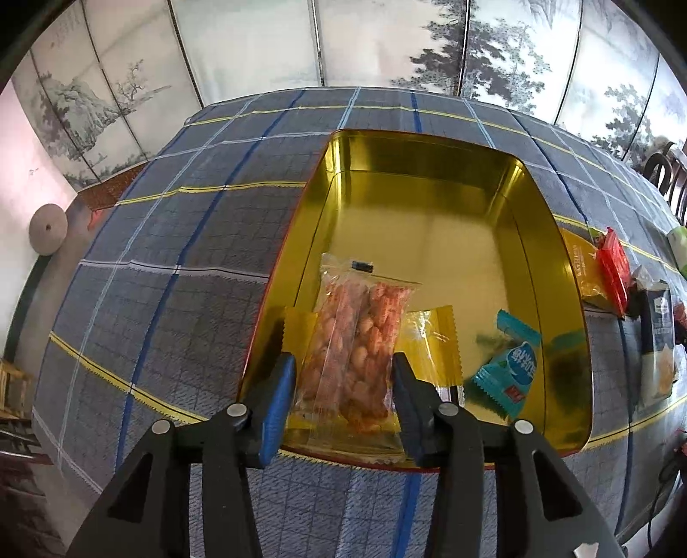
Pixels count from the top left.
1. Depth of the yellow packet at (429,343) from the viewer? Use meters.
The camera is 0.138 meters from the yellow packet at (429,343).
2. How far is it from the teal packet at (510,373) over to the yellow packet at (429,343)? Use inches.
Around 2.0 inches.
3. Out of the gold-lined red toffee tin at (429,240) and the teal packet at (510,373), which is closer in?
The teal packet, it seems.
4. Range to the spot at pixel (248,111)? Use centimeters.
37.2 centimeters from the camera.
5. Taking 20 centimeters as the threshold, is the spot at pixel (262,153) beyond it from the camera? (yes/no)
Yes
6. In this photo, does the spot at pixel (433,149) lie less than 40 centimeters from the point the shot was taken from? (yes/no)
Yes
